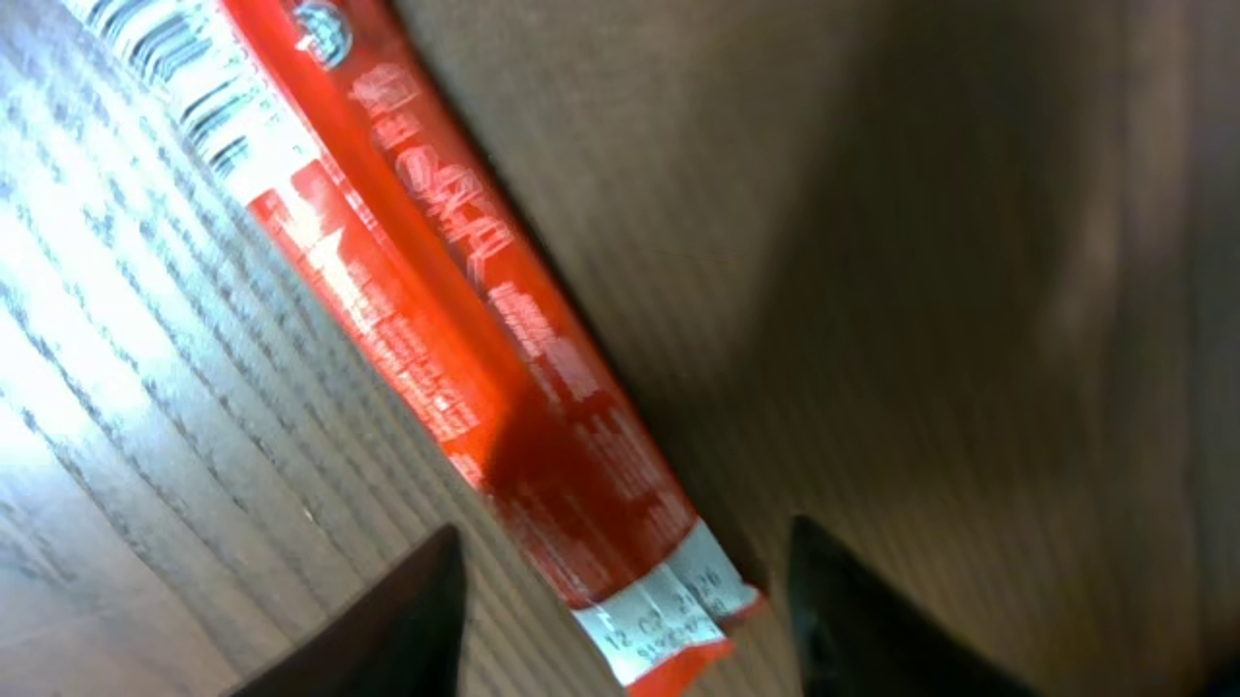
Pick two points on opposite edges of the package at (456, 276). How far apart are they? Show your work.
Actual span ≈ 3.0 cm
Edge pixels: (365, 351), (520, 225)
Span in pixels = √((520 - 365)² + (351 - 225)²) = 200 px
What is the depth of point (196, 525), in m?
0.10
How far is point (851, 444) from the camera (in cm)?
12.4
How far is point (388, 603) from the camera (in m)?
0.07
